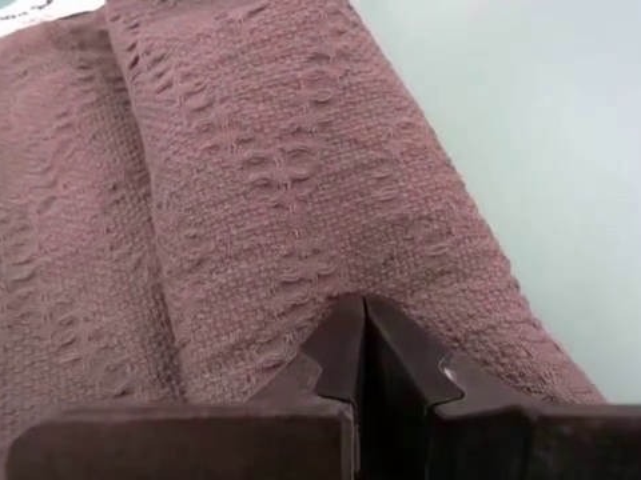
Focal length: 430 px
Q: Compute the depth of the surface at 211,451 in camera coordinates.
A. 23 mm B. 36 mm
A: B
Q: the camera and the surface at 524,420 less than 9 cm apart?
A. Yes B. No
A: A
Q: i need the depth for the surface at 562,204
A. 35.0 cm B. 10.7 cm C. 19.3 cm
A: B
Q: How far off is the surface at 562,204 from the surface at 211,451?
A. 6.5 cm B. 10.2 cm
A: B
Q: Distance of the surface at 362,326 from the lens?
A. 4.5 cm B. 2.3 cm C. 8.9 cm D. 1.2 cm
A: C
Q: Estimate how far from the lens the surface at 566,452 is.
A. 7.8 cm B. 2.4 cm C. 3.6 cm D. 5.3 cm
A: C
